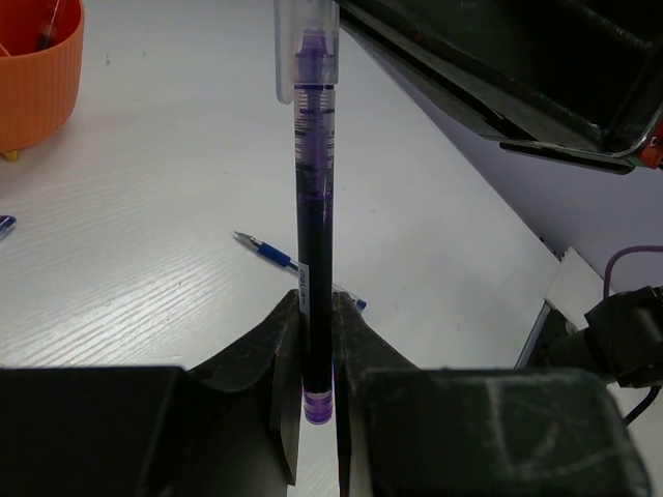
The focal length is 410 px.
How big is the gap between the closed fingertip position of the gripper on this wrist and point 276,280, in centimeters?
20.9

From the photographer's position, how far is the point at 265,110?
1.557ft

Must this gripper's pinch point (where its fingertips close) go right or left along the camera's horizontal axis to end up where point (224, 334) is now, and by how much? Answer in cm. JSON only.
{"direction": "left", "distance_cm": 7.7}

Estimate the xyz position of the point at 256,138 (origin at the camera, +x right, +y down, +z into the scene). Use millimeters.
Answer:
(-85, -126, 441)

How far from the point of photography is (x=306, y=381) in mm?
125

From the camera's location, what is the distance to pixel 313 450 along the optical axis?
0.290 m

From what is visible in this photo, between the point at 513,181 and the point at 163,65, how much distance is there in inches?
22.59

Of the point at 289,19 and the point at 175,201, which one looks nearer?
the point at 289,19

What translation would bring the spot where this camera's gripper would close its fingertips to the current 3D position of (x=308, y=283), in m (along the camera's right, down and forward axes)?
(-0.001, -0.008, -0.037)

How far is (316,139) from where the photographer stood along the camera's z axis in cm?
9.7

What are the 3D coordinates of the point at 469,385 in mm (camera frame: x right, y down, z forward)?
(11, 11, 33)

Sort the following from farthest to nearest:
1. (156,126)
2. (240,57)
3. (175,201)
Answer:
(240,57)
(156,126)
(175,201)

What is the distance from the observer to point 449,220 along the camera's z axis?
0.551 metres

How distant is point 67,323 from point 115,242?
6.9 centimetres

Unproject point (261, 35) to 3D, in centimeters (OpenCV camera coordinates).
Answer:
(-10.2, -30.5, 56.1)

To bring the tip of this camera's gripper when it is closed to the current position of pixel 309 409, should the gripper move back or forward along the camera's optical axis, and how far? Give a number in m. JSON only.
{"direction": "back", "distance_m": 0.021}

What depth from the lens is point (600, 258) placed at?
2.208 ft

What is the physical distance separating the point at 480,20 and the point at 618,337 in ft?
1.342

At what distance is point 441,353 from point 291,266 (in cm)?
17.6

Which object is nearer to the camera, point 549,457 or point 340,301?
point 549,457

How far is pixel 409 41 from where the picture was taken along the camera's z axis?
0.093 meters

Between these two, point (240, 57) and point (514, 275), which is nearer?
point (240, 57)

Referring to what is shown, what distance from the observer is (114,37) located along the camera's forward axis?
41.1 cm

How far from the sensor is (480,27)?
9.4 centimetres

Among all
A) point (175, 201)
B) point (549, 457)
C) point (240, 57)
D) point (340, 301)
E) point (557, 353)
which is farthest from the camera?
point (240, 57)

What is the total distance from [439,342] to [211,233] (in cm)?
24.8

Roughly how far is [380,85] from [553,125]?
61.7 cm
